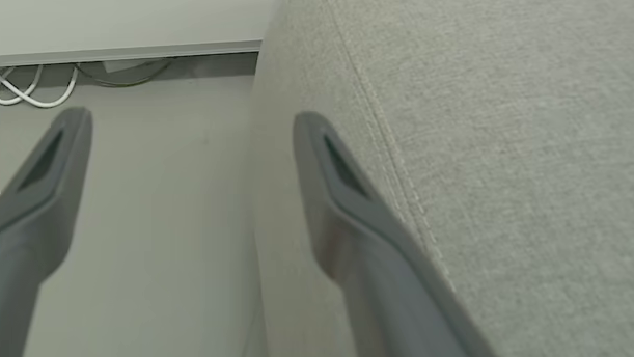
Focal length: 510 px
How long would a straight line from the surface at 113,70 to the surface at 218,254 be?
1: 37.0 cm 2: 17.7 cm
=> 1
Depth reading at the surface at 218,254?
1: 58.0 cm 2: 27.9 cm 3: 13.4 cm
=> 1
By how much does the camera's distance to the surface at 594,174 exceed its distance to the surface at 52,253?
1: 3.5 cm 2: 6.9 cm 3: 26.7 cm 4: 13.6 cm
=> 4
Which is at a greater distance from the camera, the surface at 388,27 or the surface at 377,325?
1: the surface at 388,27 2: the surface at 377,325
=> 1
What's the camera's distance to the surface at 324,172?
1: 8.8 cm 2: 2.5 cm 3: 16.5 cm 4: 4.7 cm
=> 1
